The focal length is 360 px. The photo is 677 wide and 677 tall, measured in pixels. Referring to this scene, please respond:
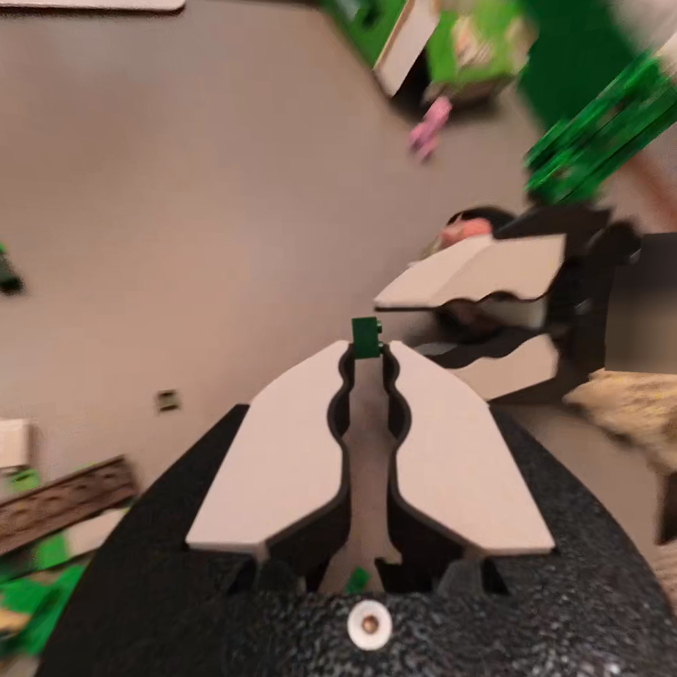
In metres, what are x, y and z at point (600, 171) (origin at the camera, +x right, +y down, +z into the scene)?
(0.302, -0.189, 0.414)

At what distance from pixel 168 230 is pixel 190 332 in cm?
6.0

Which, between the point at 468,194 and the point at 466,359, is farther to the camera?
the point at 468,194

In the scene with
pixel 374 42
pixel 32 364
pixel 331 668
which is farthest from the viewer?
pixel 374 42

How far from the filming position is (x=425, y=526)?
63 mm

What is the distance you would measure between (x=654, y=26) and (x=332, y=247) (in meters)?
0.50

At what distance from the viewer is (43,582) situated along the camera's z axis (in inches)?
4.75

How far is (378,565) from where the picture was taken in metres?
0.17

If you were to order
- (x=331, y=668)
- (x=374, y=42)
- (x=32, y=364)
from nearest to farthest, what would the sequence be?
(x=331, y=668)
(x=32, y=364)
(x=374, y=42)

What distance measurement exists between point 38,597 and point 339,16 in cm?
47.8

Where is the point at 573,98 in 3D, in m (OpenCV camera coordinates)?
(0.326, -0.327, 0.512)

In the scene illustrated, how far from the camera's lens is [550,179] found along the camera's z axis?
16.02 inches

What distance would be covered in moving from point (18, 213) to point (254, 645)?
0.20 metres

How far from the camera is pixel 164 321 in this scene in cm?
18.2

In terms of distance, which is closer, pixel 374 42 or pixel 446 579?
pixel 446 579

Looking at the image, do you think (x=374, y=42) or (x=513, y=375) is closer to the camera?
(x=513, y=375)

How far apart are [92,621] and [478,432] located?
78 mm

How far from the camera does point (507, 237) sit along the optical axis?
6.05 inches

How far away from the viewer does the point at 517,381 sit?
17.0 cm

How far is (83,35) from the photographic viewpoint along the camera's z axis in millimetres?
239

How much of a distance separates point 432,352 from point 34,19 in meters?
0.29

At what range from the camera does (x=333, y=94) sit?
13.19 inches

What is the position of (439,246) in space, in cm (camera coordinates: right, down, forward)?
(5.4, -4.7, 19.3)
